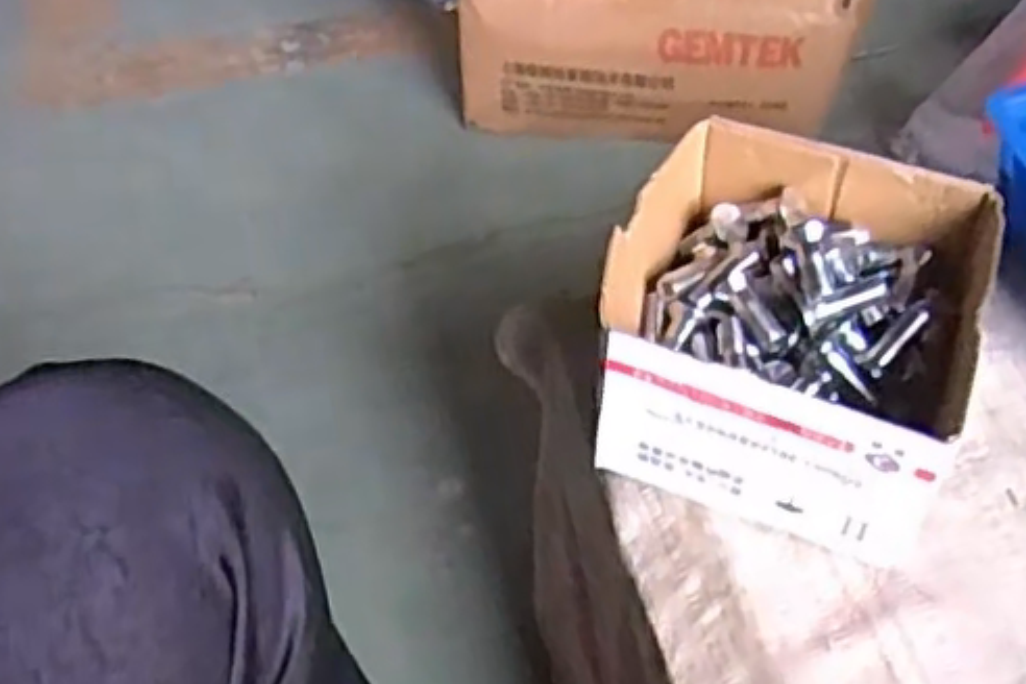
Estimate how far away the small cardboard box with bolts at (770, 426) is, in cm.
49.8
